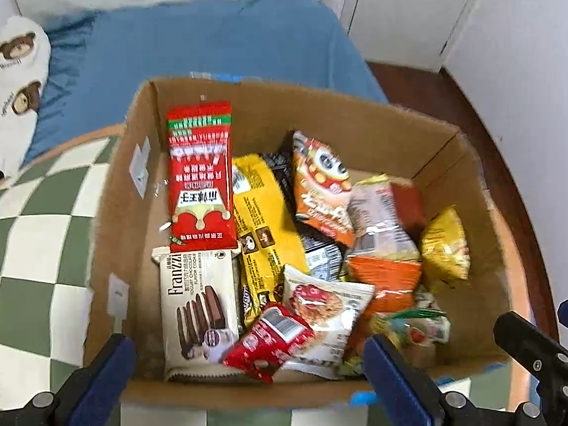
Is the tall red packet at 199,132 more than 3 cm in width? Yes
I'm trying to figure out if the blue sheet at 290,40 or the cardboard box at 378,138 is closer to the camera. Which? Of the blue sheet at 290,40 and the cardboard box at 378,138, nearest the camera position is the cardboard box.
